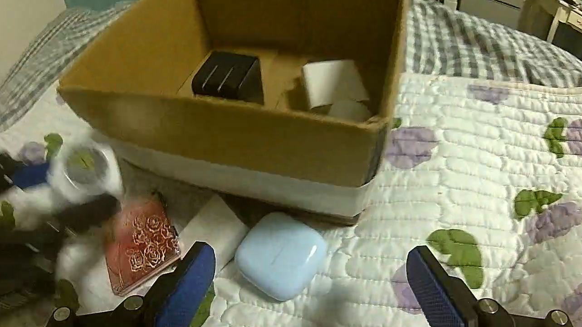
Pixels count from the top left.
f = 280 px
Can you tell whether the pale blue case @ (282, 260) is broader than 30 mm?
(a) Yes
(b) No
(a) Yes
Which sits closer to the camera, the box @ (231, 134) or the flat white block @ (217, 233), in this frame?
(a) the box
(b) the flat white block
(a) the box
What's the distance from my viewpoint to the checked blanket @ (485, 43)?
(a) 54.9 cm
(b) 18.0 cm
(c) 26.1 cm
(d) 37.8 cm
(c) 26.1 cm
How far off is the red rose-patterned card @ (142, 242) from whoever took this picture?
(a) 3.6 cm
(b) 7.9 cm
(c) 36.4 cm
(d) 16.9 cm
(d) 16.9 cm
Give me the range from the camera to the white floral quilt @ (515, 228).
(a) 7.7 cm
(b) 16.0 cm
(b) 16.0 cm
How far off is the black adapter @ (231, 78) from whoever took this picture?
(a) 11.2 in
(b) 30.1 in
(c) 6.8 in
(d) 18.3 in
(c) 6.8 in
